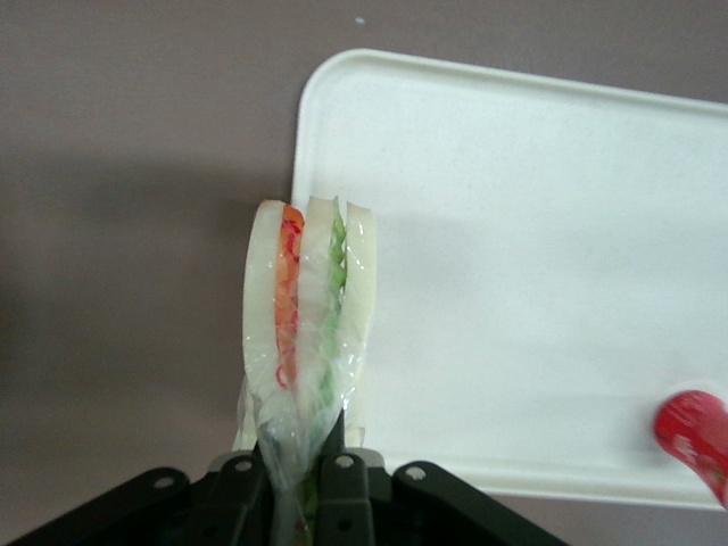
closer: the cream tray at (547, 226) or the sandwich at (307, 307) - The sandwich.
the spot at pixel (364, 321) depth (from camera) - 153 mm.
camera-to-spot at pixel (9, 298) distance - 267 mm.
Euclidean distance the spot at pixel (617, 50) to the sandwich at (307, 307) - 231 mm.
